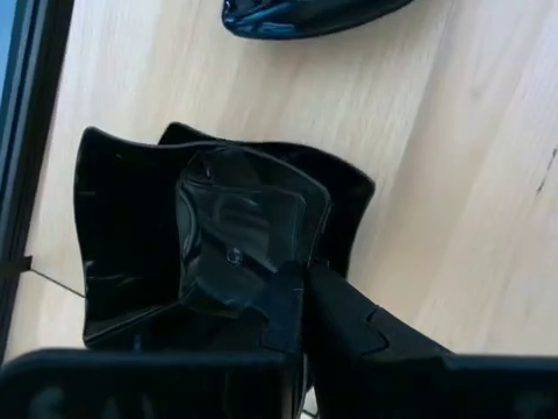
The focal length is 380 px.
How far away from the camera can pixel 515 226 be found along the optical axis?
188 millimetres

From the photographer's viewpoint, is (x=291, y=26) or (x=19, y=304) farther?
(x=19, y=304)

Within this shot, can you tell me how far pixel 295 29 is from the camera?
154 mm

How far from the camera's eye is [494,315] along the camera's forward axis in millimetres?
193

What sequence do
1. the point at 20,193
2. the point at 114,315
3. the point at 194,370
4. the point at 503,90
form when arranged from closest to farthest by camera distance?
the point at 194,370
the point at 114,315
the point at 503,90
the point at 20,193

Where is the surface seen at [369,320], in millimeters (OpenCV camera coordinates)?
(17, 20, 70)

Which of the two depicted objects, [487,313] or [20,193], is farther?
[20,193]

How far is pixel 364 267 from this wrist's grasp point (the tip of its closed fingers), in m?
0.111

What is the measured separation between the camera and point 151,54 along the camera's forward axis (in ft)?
0.677

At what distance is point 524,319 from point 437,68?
0.133 m

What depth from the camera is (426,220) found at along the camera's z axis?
0.200m

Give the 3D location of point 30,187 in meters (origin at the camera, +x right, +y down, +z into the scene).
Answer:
(-0.192, -0.017, 0.282)

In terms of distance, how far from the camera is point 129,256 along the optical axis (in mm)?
142

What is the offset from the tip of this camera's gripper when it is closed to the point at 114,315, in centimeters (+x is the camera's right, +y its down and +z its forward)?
(-7.0, 2.1, 3.2)

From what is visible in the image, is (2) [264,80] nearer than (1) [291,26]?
No

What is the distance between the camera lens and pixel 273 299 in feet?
0.257

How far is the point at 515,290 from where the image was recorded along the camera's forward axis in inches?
7.46

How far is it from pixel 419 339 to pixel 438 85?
0.166 m

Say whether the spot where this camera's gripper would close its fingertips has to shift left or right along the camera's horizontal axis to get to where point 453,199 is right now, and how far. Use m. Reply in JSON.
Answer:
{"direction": "right", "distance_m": 0.083}

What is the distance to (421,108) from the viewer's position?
7.77 inches

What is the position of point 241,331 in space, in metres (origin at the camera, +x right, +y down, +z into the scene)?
(-0.007, 0.021, 0.064)

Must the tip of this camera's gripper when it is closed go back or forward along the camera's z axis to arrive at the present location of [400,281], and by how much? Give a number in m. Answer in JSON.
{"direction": "forward", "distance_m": 0.096}

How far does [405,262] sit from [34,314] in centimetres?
28.3

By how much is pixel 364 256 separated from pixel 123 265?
12.8 cm

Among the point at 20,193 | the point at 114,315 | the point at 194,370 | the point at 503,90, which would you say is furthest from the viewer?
the point at 20,193

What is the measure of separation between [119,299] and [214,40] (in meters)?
0.135

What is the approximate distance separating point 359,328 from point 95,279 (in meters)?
0.112
